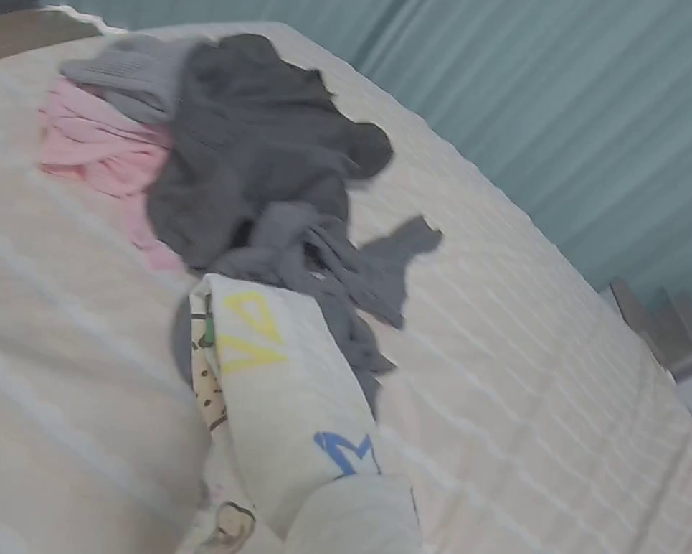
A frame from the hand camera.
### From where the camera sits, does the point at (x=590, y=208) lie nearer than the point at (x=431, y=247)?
No.

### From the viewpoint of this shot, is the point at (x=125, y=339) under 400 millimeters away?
Yes.

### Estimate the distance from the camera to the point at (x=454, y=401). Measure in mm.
412 millimeters.

